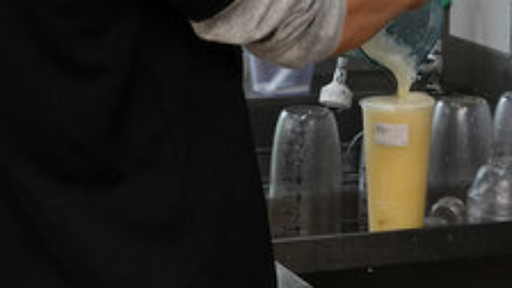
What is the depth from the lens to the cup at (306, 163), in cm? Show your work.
Edges: (306, 104), (305, 236)
Real size across the view ≈ 15.5 cm
Size in pixels = √((306 − 305)² + (236 − 104)²) = 132 px
Focal length ≈ 2130 px
Distance from the camera = focal length × real size / size in pixels = 2130 × 15.5 / 132 = 250.1 cm
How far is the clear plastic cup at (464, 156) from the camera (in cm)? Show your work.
Edges: (466, 94), (457, 197)
Real size across the view ≈ 13.1 cm
Size in pixels = √((466 − 457)² + (197 − 94)²) = 103 px
Distance from the camera = focal length × real size / size in pixels = 2130 × 13.1 / 103 = 270.9 cm
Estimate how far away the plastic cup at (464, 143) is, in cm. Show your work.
Edges: (466, 94), (457, 197)
Real size across the view ≈ 13.1 cm
Size in pixels = √((466 − 457)² + (197 − 94)²) = 103 px
Distance from the camera = focal length × real size / size in pixels = 2130 × 13.1 / 103 = 270.9 cm
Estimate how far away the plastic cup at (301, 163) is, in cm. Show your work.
Edges: (306, 104), (305, 236)
Real size across the view ≈ 15.5 cm
Size in pixels = √((306 − 305)² + (236 − 104)²) = 132 px
Distance from the camera = focal length × real size / size in pixels = 2130 × 15.5 / 132 = 250.1 cm
